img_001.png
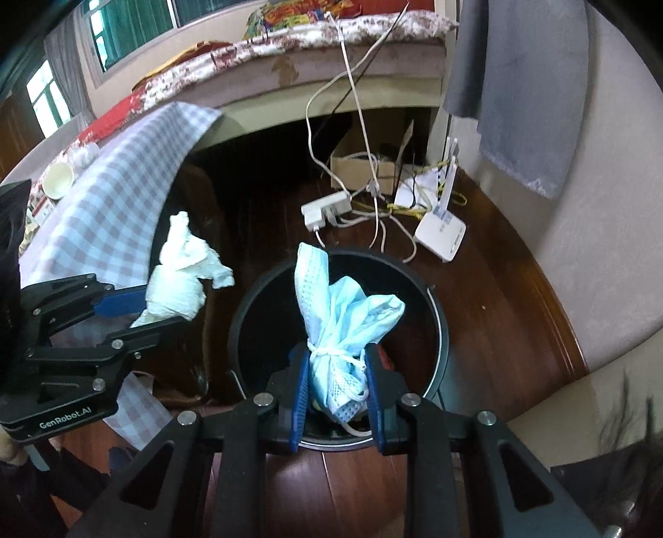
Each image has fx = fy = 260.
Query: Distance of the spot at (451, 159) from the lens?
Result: 543 mm
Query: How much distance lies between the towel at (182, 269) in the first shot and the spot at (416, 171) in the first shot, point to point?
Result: 788 mm
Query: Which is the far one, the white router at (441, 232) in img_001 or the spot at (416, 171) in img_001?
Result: the spot at (416, 171) in img_001
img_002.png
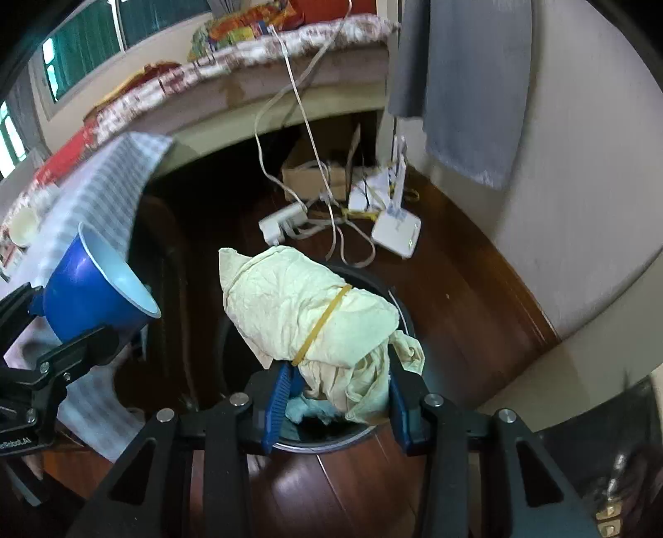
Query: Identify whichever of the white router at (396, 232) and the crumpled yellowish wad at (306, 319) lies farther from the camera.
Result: the white router
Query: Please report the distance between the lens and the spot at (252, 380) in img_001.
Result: 269 mm
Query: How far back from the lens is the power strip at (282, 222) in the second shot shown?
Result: 662 mm
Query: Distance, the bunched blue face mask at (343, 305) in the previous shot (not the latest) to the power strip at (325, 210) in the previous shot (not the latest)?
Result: 580 mm
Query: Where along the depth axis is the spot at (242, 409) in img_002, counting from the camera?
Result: 71 mm
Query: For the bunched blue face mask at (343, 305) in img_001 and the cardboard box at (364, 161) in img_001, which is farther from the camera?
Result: the cardboard box
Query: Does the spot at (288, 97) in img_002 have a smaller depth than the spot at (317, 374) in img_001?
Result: no
